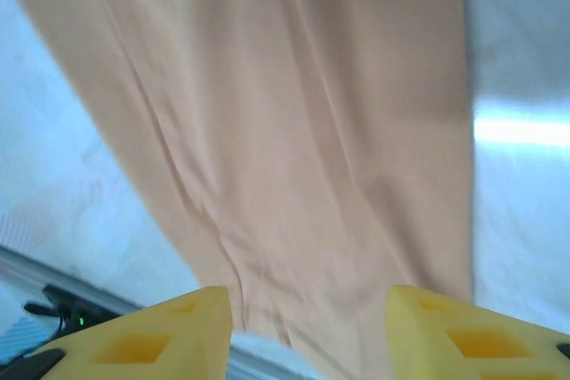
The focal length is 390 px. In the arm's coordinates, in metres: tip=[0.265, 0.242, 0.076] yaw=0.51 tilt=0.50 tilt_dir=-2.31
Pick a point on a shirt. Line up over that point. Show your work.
Shirt: at (305, 96)
Going straight down, the gripper lands at: (388, 162)
Gap right in the picture ≈ -0.032 m
Gap up in the picture ≈ 0.019 m
Picture right, in the arm's axes = (cos(yaw), sin(yaw)) = (cos(0.51), sin(0.51)) = (0.873, 0.488)
Picture up, in the arm's axes = (-sin(yaw), cos(yaw)) = (-0.488, 0.873)
Move = gap right × picture right + gap up × picture up = -0.032 × (0.873, 0.488) + 0.019 × (-0.488, 0.873) = (-0.037, 0.001) m
Goal = tip + move = (0.265, 0.242) + (-0.037, 0.001) = (0.228, 0.243) m
Length of the move = √((-0.037)² + 0.001²) = 0.037 m
Lined up before the move (within 0.02 m)? 0.037 ≥ 0.02, so no
